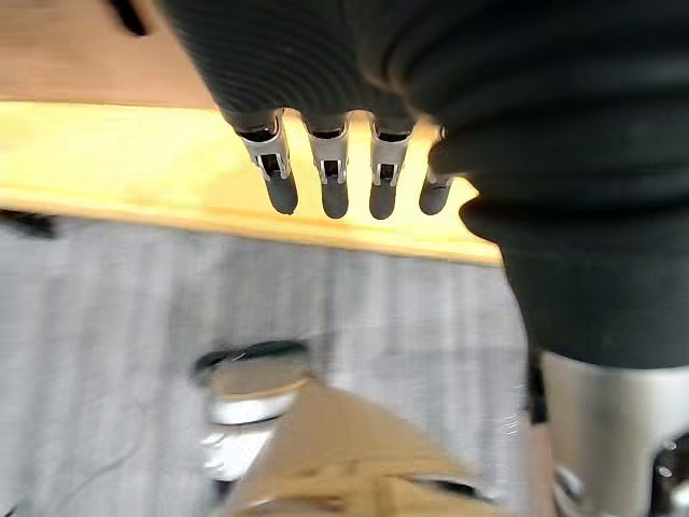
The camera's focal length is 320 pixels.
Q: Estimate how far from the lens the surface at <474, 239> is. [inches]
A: 16.1 inches.
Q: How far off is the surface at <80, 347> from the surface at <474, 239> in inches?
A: Around 22.7 inches.
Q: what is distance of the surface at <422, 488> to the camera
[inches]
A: 4.4 inches.
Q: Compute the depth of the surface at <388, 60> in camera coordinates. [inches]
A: Looks like 2.2 inches.
